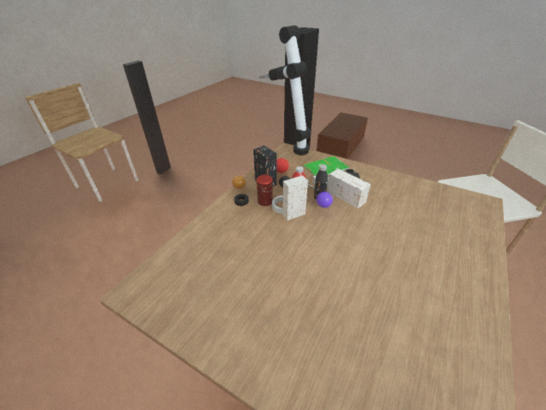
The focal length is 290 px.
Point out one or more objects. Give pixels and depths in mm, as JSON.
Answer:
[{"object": "box", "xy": [348, 188], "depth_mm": 1197}, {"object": "can", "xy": [264, 190], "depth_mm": 1168}, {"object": "ball", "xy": [324, 199], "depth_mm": 1171}, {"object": "book", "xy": [330, 163], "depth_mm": 1475}]

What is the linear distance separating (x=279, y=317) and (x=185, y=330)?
267 millimetres

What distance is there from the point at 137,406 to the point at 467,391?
1379 mm

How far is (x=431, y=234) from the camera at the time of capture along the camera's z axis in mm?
1088

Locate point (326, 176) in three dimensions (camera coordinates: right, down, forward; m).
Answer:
(0.220, -0.118, 1.186)

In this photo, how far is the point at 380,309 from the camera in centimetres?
85.0

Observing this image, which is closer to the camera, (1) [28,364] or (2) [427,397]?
(2) [427,397]

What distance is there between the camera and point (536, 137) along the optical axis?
5.463ft

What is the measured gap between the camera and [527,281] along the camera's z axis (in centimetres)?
186.4

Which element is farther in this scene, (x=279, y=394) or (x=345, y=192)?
(x=345, y=192)

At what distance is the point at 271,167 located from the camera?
126.9 cm

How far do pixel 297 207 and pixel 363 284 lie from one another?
1.242 ft

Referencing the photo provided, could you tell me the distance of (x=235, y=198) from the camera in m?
1.240

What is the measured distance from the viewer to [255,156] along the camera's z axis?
128.0 cm

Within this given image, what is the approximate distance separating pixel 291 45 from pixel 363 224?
33.21 inches

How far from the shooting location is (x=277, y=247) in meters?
1.045

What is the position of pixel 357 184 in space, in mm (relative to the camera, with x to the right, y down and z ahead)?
(345, -86, 1181)

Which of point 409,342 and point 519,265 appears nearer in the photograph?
point 409,342
